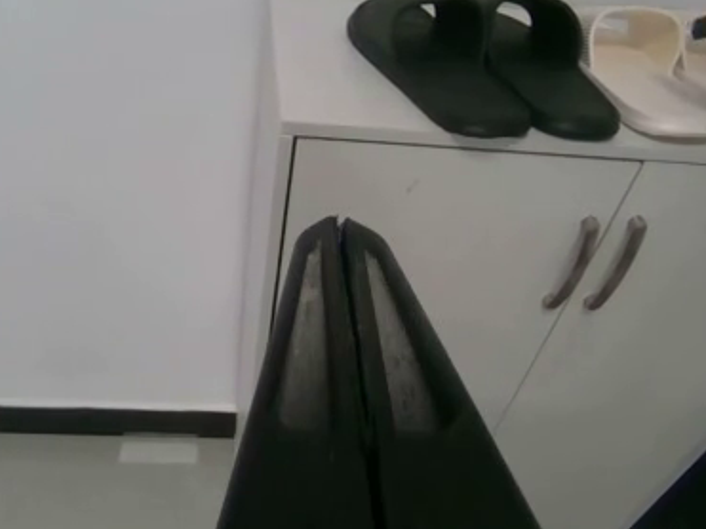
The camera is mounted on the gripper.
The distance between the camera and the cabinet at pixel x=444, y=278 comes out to 514 millimetres.
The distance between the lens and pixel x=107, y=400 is 973 millimetres.
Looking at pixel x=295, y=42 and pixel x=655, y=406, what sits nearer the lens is pixel x=295, y=42.
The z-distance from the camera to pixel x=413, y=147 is 423 millimetres.
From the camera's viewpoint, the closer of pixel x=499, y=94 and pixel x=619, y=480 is pixel x=499, y=94.
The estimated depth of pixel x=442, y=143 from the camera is 427 millimetres.
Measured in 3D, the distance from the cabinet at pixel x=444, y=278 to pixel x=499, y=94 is 150 millimetres.
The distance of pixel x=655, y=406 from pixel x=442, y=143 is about 431 millimetres.
